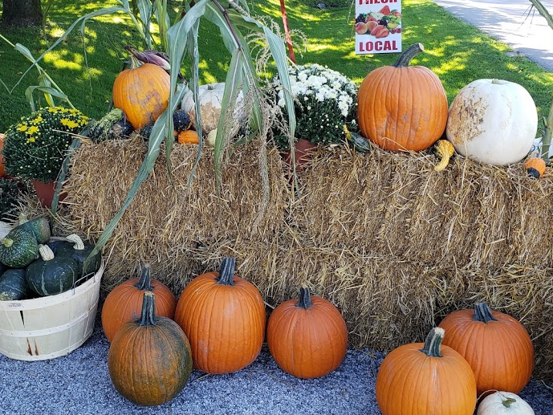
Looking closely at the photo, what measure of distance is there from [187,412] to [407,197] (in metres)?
1.43

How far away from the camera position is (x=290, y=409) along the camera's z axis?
2608mm

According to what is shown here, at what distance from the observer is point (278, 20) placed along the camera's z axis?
11.3 m

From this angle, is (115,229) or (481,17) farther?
(481,17)

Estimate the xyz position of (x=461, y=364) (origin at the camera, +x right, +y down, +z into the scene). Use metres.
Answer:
(0.76, 0.65, 2.42)

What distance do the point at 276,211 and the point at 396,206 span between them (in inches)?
23.5

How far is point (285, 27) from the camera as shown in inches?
137

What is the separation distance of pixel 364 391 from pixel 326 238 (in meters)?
0.76

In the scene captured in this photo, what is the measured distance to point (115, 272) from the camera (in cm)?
321

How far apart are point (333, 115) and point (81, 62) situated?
19.0 ft

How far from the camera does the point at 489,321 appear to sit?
2.66 meters

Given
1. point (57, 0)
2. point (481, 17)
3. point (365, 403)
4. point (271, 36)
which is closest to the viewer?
point (271, 36)

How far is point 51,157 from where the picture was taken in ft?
10.6

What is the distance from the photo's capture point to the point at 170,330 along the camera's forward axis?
2.55 m

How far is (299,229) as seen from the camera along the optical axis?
298cm

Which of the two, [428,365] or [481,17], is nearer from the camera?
[428,365]

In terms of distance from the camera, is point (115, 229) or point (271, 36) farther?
point (115, 229)

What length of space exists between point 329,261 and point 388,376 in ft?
2.28

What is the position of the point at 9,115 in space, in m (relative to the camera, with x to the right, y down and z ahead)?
(-2.76, -0.94, 5.75)

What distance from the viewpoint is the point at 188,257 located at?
121 inches

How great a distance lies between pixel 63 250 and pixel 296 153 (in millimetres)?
1311

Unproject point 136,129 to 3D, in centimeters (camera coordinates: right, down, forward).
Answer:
(-77, -43, 311)

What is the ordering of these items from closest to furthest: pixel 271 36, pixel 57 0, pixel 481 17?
pixel 271 36 < pixel 57 0 < pixel 481 17
